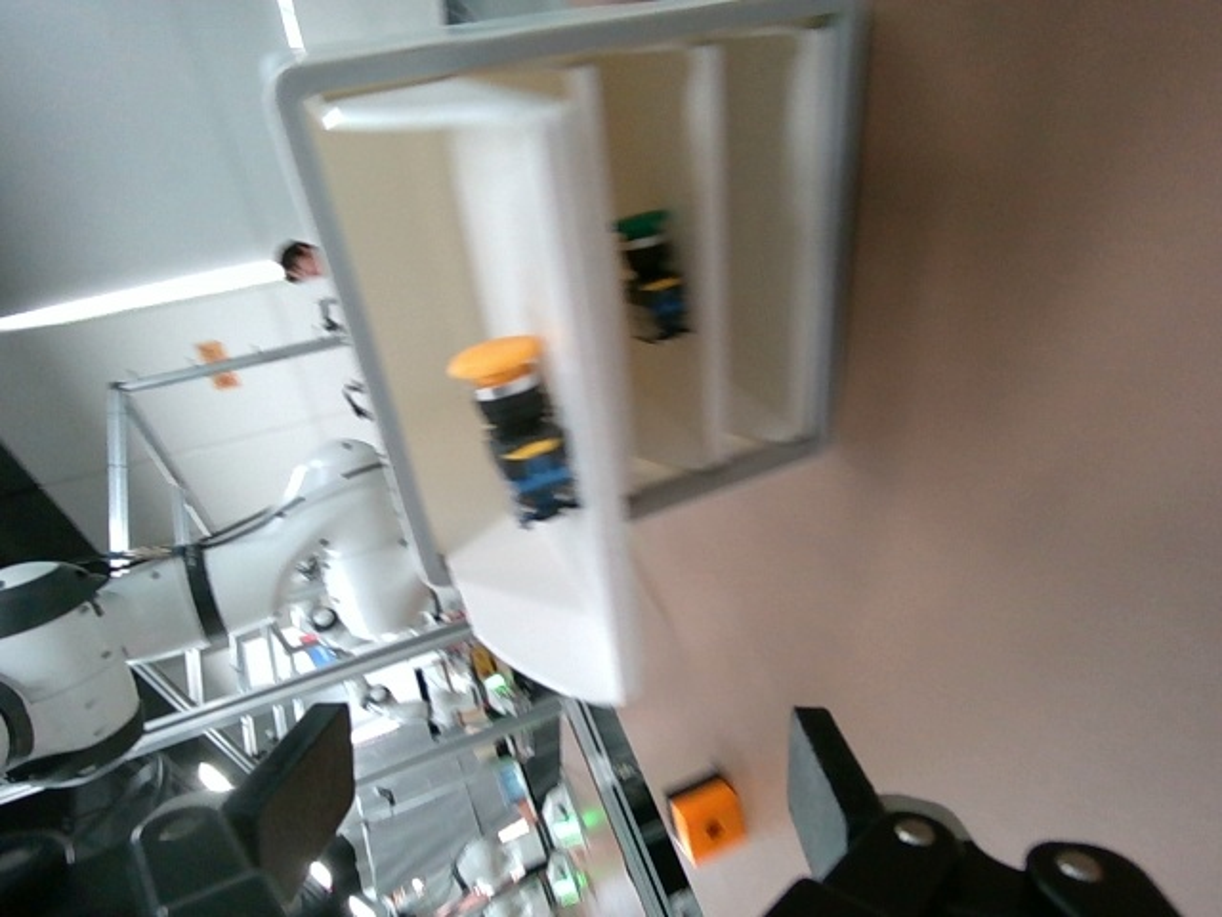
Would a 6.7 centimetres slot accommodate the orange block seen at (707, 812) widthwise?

no

